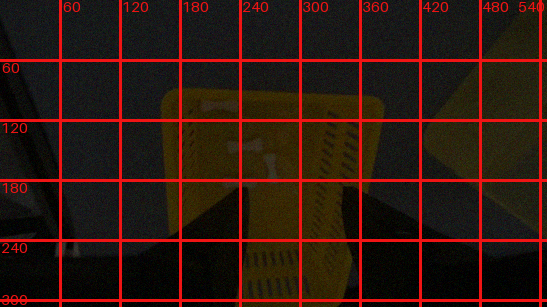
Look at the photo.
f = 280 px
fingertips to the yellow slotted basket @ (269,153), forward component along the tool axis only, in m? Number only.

0.096

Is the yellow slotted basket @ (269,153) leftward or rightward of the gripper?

left

